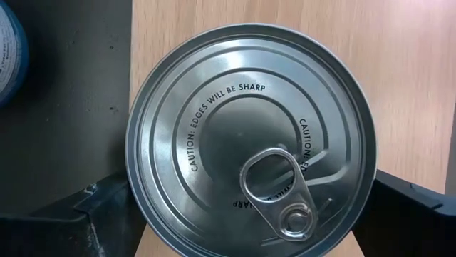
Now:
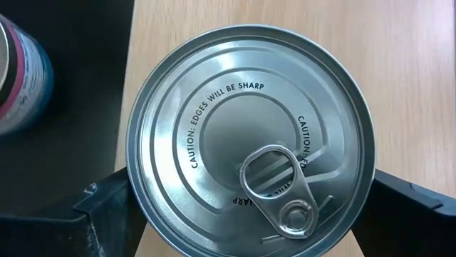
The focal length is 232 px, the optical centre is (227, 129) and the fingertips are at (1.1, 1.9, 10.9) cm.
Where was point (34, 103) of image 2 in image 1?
[10, 75]
